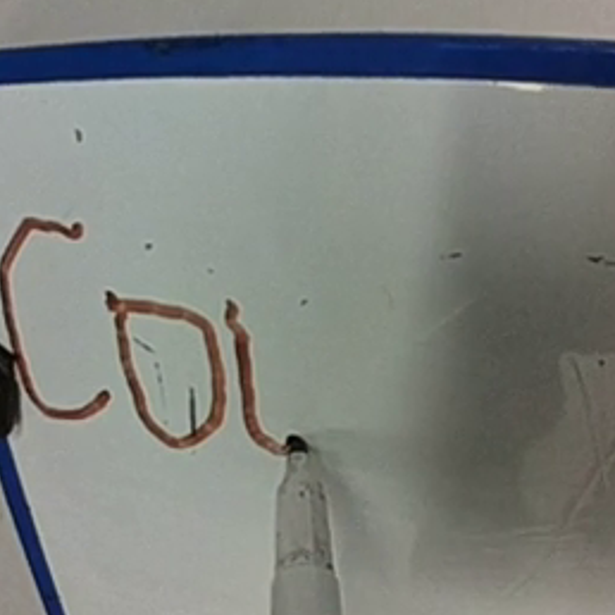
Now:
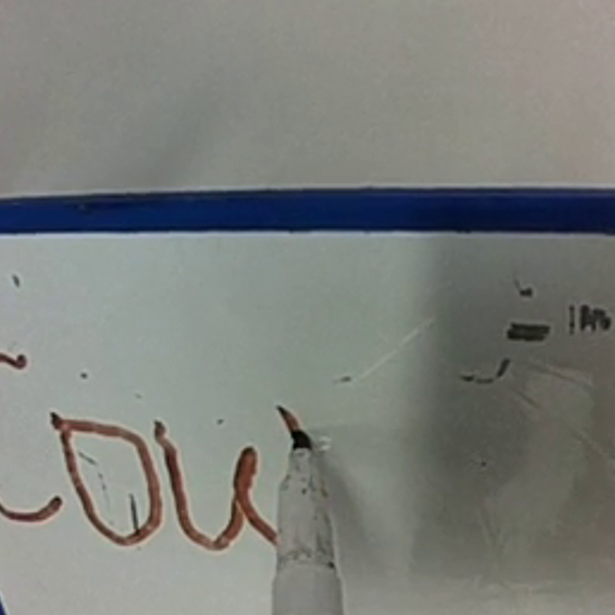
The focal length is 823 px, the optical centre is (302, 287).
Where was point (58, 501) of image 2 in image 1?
[106, 396]
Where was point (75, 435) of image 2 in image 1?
[131, 317]
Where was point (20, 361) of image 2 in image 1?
[75, 230]
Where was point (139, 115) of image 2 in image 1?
[189, 28]
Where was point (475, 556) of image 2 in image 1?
[580, 473]
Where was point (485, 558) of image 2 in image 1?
[590, 476]
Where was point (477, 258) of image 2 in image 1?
out of view
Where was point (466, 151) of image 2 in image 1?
hidden
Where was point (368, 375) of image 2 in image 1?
[482, 251]
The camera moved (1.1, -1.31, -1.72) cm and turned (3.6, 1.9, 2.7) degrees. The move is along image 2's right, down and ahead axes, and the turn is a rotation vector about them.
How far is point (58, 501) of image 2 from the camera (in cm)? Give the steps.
Match in image 1: (106, 396)
Lens distortion: too large to triangulate
Depth ≈ 16.6 cm
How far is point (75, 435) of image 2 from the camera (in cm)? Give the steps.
Match in image 1: (131, 317)
Lens distortion: too large to triangulate
Depth ≈ 15.7 cm
